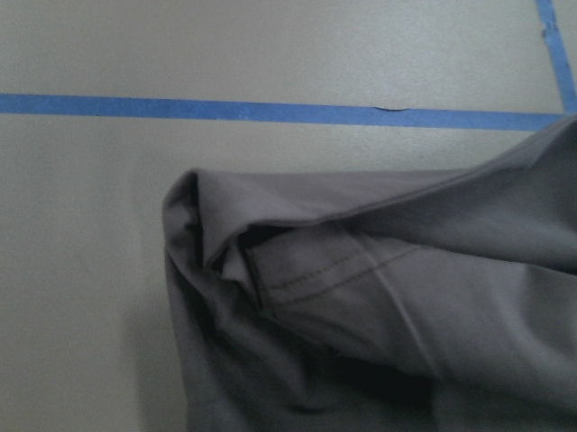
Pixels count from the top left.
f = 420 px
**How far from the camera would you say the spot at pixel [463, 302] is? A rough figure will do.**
approximately 6 in

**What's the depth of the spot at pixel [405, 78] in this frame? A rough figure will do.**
approximately 8 in

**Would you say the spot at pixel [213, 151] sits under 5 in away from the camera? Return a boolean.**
false

